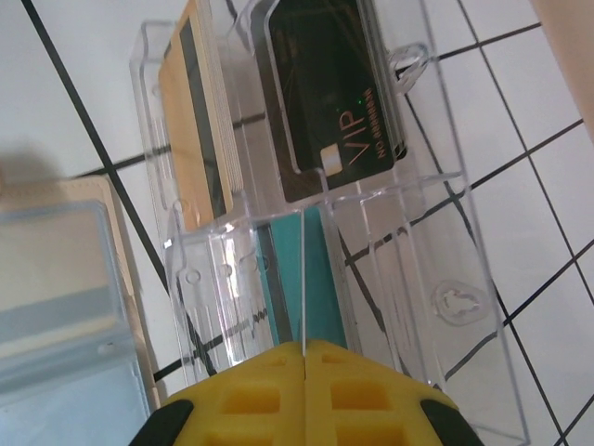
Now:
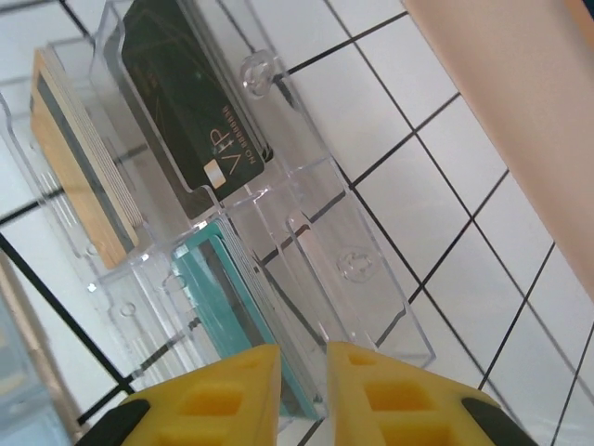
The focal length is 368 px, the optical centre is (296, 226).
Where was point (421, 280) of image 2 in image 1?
[509, 313]
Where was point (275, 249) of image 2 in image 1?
[366, 248]
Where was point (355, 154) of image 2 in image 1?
[462, 165]
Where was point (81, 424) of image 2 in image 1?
[156, 380]
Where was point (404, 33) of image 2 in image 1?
[533, 46]
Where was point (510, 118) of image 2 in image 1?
out of view
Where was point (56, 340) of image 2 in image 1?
[147, 292]
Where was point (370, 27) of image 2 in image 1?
[499, 34]
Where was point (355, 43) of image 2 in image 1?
[480, 48]
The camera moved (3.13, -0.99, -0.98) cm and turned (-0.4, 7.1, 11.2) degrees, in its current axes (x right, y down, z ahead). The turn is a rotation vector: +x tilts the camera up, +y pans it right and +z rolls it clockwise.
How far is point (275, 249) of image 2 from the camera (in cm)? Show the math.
Match in image 1: (366, 248)
Lens distortion: small
Without the rotation = (366, 248) rotated by (0.4, -7.1, -11.2) degrees = (322, 236)
Shift in x = 322 − 275 = 47 px
Pixels from centre = 322 − 296 = 26 px
Depth = (focal length × move right − pixels from centre × move ahead) / shift = (368 × 3.13 − 26 × (-0.98)) / 47 = (1151.84 − (-25.48)) / 47 = 1177.32 / 47 = 25.0 cm
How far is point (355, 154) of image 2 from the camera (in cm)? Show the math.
Match in image 1: (462, 165)
Lens distortion: small
Without the rotation = (462, 165) rotated by (0.4, -7.1, -11.2) degrees = (396, 140)
Shift in x = 396 − 355 = 41 px
Pixels from centre = 396 − 296 = 100 px
Depth = (focal length × move right − pixels from centre × move ahead) / shift = (368 × 3.13 − 100 × (-0.98)) / 41 = (1151.84 − (-98)) / 41 = 1249.84 / 41 = 30.5 cm
